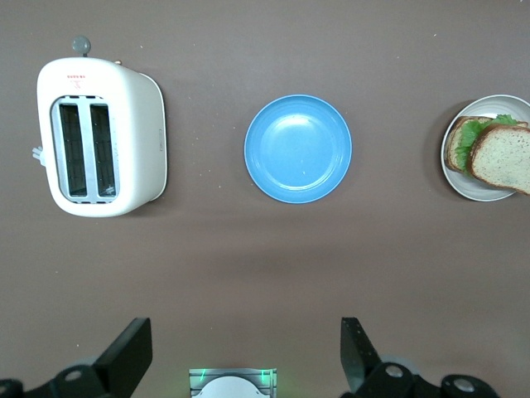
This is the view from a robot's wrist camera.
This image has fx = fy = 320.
**Question:** Suppose I rotate this shot 90° clockwise to make it portrait. Will the white toaster sit higher or lower in the frame than the ruffled lettuce leaf?
**Answer:** higher

**Question:** If this photo were rotated a full 360 degrees, would the ruffled lettuce leaf end up to the right or left of the white toaster?
**Answer:** right

